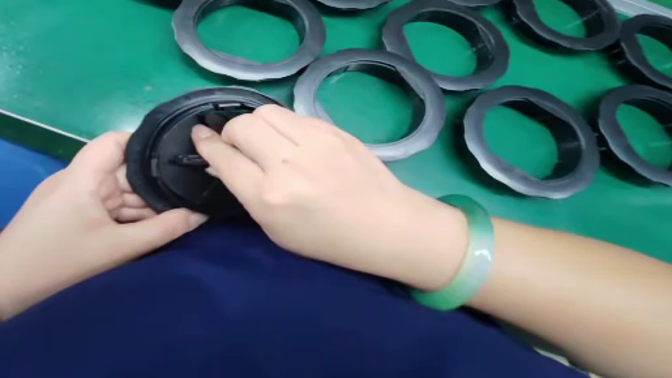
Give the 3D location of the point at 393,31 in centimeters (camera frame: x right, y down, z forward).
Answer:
(5.1, -17.4, 31.9)

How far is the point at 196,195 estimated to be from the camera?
0.27m

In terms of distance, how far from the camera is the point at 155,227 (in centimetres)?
24.9

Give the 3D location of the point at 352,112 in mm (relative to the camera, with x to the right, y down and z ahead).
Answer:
(14, -80, 326)

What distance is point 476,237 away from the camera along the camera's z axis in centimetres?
24.5

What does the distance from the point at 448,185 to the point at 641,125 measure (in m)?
0.23

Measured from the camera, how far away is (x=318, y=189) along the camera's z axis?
211 mm

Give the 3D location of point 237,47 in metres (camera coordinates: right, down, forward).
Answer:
(-0.081, -0.149, 0.303)

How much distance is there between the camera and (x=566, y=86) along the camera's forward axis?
15.90 inches

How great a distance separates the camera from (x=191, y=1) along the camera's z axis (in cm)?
26.7

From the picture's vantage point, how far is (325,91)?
316 mm

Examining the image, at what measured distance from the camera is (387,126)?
13.45 inches

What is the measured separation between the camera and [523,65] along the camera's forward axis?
0.39 m

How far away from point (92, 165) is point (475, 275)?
21.8cm
